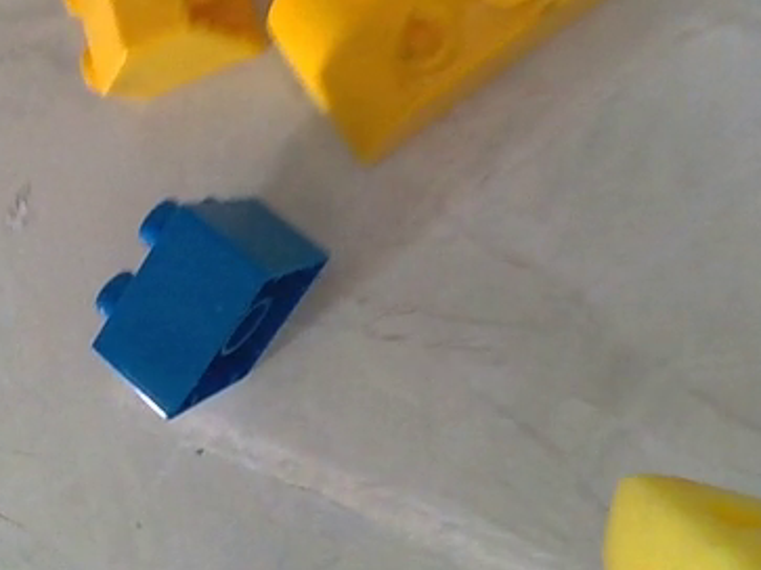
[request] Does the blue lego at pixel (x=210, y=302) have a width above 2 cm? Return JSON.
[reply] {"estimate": true}
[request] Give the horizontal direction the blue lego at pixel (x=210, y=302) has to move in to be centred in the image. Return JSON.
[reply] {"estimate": "right"}
